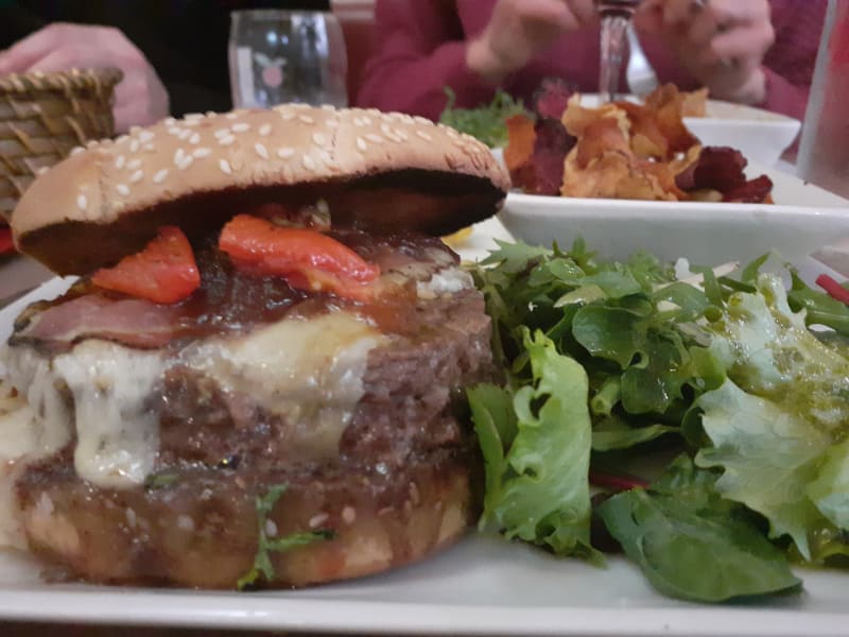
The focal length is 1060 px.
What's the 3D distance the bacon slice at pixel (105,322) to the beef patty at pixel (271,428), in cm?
Best guess: 5 centimeters.
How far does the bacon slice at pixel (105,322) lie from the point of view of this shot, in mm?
233 millimeters, roughly.
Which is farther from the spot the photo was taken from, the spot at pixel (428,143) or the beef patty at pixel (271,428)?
It would be the spot at pixel (428,143).
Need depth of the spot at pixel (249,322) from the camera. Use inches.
The depth is 9 inches.
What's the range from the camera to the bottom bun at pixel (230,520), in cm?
About 22 centimeters from the camera.
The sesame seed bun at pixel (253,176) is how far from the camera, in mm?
The sesame seed bun at pixel (253,176) sits about 243 millimeters away.
